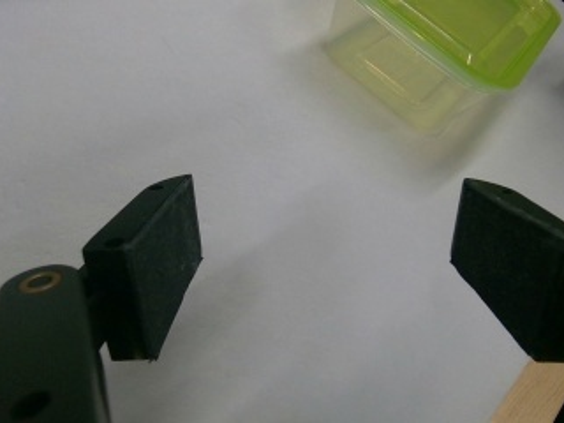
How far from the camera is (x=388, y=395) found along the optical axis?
13.3 centimetres

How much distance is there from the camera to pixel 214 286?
13.4cm

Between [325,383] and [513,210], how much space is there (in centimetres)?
8.3

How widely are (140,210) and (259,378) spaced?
0.07 metres

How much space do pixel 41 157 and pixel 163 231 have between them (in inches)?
3.30

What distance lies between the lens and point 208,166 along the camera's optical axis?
16.0 cm

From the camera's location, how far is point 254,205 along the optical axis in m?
0.16

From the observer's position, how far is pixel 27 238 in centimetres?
12.3

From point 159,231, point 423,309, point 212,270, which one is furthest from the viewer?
point 423,309

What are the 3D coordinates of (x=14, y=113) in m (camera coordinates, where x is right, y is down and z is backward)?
(-0.098, -0.036, -0.144)

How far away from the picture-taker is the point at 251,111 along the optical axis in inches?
7.26

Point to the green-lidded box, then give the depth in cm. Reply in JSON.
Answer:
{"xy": [446, 48], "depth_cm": 17.0}

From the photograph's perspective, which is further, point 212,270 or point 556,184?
point 556,184

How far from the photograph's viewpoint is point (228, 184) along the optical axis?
0.520 feet

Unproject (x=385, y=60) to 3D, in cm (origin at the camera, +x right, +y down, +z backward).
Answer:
(6.2, -9.0, -22.5)

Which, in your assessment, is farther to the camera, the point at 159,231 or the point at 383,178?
the point at 383,178

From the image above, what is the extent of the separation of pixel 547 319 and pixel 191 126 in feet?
0.48

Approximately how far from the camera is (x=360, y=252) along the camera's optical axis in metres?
0.16
